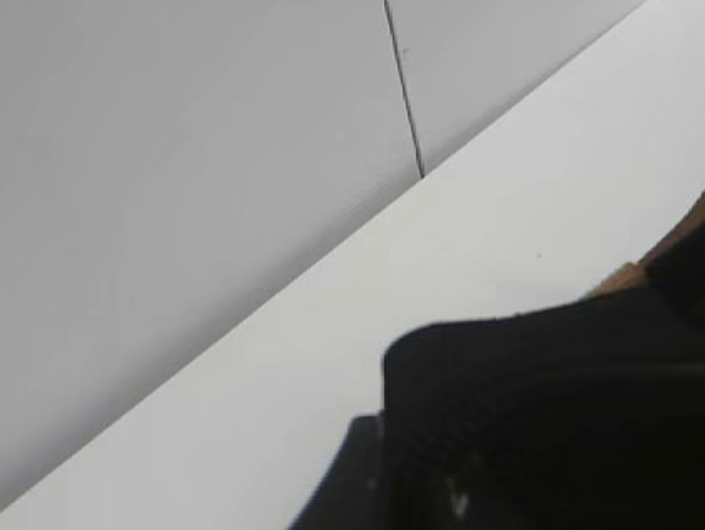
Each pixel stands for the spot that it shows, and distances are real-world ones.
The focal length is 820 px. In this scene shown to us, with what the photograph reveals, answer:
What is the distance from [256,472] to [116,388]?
0.12 m

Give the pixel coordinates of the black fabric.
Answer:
(573,438)

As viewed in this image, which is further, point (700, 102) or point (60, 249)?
point (700, 102)

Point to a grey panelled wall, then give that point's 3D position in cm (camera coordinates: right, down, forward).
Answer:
(107, 139), at (-12.2, -6.3, 41.7)

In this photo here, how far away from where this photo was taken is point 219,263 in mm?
487

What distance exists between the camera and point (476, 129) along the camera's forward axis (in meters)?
0.61

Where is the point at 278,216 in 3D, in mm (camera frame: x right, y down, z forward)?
(-46, -30, 507)

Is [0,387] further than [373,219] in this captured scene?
No

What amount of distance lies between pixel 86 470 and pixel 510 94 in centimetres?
40.7

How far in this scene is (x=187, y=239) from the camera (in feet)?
1.53

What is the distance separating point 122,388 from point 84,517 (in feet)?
0.29

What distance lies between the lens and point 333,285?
0.49 meters

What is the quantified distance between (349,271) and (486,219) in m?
0.09

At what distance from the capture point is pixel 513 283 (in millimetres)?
452

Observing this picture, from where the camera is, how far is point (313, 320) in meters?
0.47

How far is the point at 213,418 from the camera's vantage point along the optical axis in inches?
16.67

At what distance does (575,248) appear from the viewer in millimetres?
465

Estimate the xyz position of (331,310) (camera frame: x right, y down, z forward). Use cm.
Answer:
(-1.2, 2.6, 47.3)

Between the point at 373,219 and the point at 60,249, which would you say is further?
the point at 373,219
